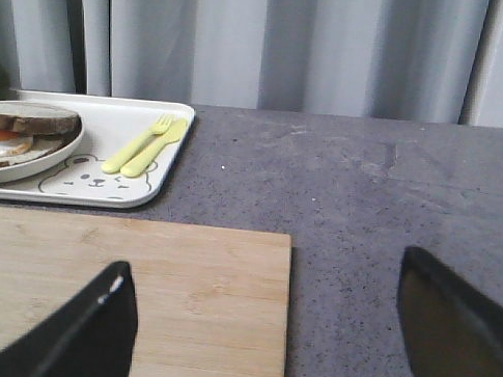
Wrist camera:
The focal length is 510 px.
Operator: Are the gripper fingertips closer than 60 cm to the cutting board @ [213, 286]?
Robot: yes
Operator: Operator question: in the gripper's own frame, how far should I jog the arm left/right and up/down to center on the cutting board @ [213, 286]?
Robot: left 4.2 cm; down 16.2 cm
